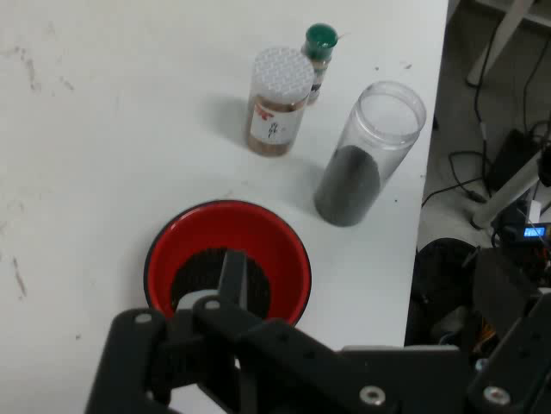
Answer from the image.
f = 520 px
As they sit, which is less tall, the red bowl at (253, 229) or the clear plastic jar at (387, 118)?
The red bowl is less tall.

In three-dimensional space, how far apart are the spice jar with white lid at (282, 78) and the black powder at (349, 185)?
About 12.8 centimetres apart.

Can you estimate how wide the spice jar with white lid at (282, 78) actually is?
5.8 centimetres wide.

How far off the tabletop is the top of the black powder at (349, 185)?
It reaches 13.2 centimetres.

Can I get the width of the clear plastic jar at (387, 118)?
It's about 5.7 centimetres across.

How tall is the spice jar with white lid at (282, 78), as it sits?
It stands 11.8 centimetres high.

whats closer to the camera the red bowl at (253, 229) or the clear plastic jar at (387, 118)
The clear plastic jar is closer.

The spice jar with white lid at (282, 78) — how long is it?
I'd say 12.6 centimetres.

